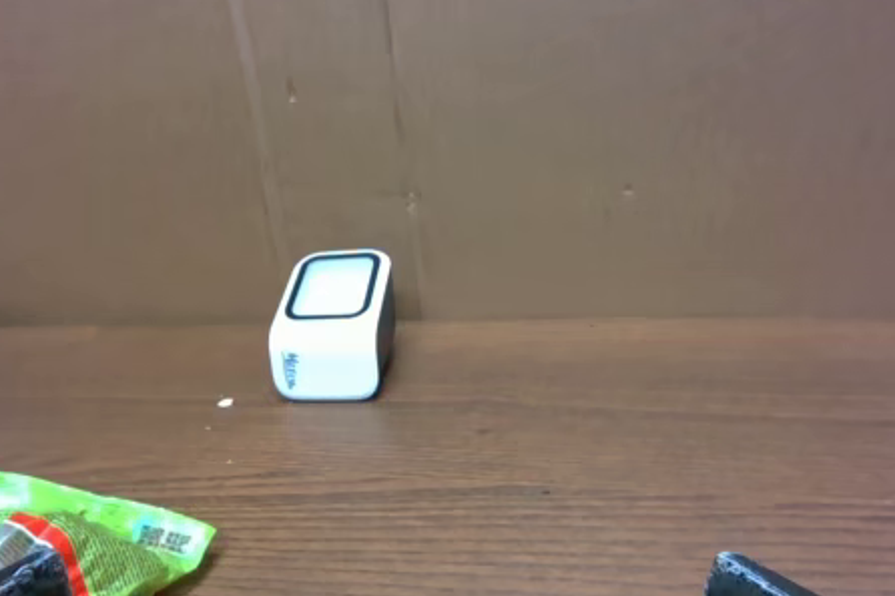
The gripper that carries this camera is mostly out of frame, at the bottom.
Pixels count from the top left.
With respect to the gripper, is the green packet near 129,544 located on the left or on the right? That's left.
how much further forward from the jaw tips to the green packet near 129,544 Still 20.7 centimetres.
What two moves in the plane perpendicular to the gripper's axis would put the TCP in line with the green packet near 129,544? It's 14.1 centimetres left and 17.5 centimetres down in the gripper's frame.
